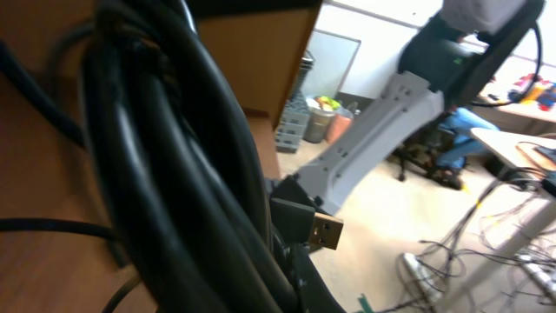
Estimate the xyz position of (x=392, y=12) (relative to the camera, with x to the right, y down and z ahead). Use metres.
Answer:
(0.844, -1.072, 2.080)

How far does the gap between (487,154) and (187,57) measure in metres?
3.593

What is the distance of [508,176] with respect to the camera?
1.137 metres

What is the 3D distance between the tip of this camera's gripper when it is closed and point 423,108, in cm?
30.0

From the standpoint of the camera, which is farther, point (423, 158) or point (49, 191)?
point (423, 158)

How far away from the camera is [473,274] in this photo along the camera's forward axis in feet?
4.208

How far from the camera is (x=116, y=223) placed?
56mm

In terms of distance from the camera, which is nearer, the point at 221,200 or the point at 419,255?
the point at 221,200

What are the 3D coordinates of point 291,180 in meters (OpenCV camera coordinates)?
(0.017, 0.031, 0.378)

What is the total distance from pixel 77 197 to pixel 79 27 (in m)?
0.498

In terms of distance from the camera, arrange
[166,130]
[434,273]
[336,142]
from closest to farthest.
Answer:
[166,130] → [336,142] → [434,273]

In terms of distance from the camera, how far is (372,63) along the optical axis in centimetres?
232.2

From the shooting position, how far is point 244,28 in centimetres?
73.0

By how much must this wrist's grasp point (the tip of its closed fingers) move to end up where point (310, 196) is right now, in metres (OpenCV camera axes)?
(0.041, 0.016, 0.264)

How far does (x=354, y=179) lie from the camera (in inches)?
14.15

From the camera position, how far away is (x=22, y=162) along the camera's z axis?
493mm

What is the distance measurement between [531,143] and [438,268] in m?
0.798

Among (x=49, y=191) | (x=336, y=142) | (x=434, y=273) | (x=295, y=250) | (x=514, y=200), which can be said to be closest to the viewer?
(x=295, y=250)

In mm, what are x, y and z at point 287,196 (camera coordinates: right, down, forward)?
(12, 52, 371)

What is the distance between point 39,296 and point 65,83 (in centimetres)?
61.3

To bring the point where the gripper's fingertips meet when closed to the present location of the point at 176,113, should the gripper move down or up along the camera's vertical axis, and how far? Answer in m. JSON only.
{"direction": "up", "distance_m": 0.044}

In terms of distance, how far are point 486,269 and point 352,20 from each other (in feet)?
5.832

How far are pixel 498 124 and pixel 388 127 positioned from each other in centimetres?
270.5

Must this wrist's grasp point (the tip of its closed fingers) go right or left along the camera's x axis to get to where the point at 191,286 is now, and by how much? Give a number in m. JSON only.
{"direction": "left", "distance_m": 0.017}

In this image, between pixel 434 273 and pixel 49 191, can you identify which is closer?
pixel 49 191

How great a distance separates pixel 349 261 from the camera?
5.077 ft

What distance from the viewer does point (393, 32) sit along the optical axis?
216.9cm
